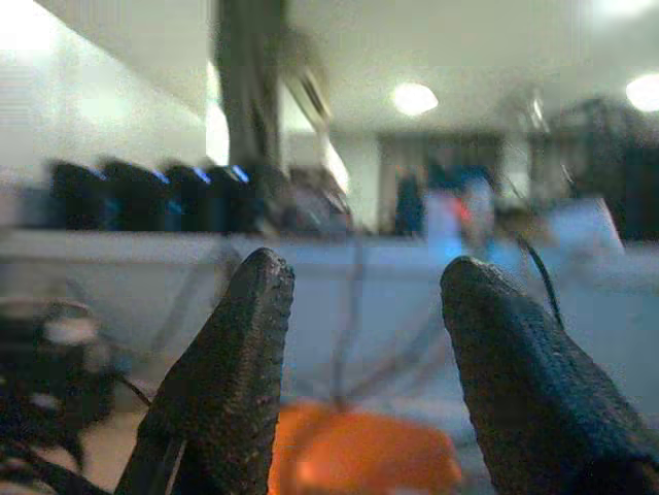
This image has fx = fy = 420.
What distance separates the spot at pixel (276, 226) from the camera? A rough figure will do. 48 cm.
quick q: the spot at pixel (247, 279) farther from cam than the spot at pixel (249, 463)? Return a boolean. True
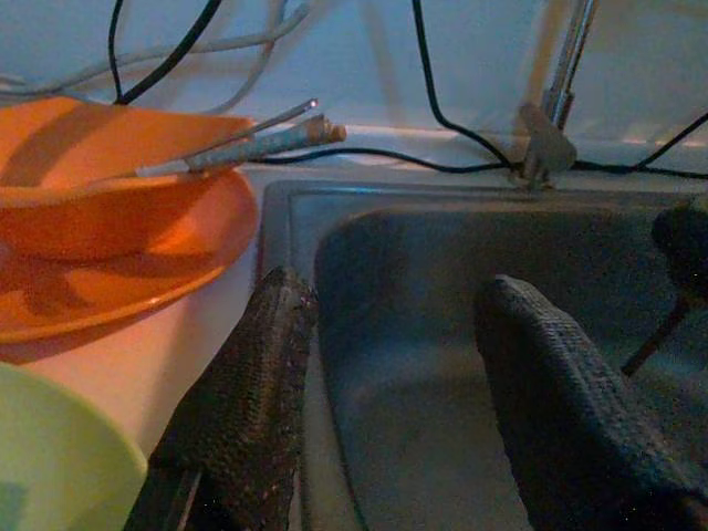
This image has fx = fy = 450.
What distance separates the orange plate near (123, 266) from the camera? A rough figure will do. 25 cm.
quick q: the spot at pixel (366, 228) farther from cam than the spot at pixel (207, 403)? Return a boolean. True
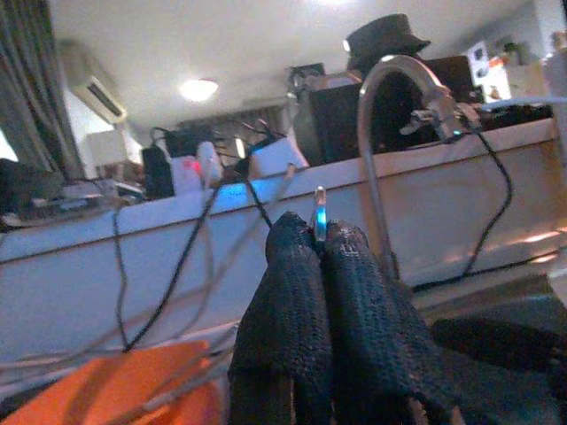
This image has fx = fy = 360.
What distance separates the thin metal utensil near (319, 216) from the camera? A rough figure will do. 9 cm.
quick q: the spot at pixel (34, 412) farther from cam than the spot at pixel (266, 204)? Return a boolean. False
